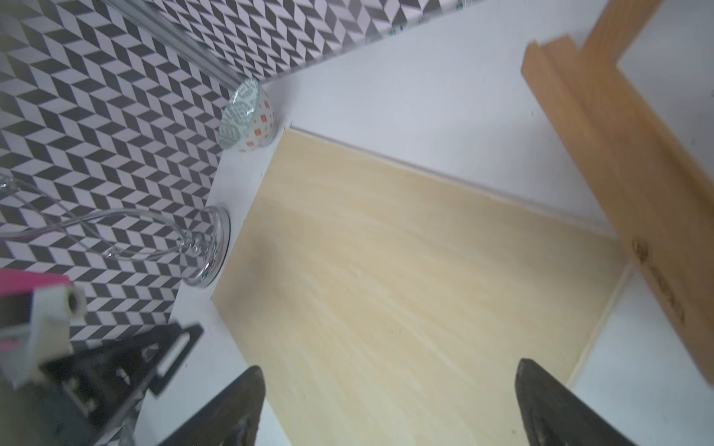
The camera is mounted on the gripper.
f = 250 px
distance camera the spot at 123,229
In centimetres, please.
48.3 cm
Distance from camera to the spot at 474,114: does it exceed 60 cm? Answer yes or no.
No
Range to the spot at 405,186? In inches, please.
10.3 in
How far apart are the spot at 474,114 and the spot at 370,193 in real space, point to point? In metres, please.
0.126 m
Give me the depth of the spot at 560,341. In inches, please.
6.4 in
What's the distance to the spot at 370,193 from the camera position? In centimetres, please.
28.4 cm
